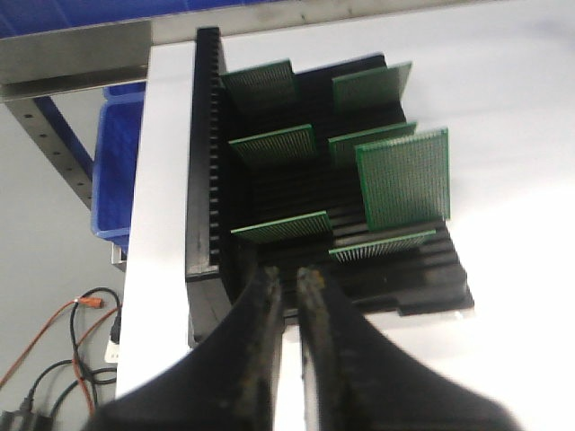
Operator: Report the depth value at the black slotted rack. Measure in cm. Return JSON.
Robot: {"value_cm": 30.0}
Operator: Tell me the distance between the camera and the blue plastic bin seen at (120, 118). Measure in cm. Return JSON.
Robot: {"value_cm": 98.9}
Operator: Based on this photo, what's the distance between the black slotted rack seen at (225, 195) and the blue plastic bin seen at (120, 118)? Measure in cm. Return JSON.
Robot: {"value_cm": 78.4}
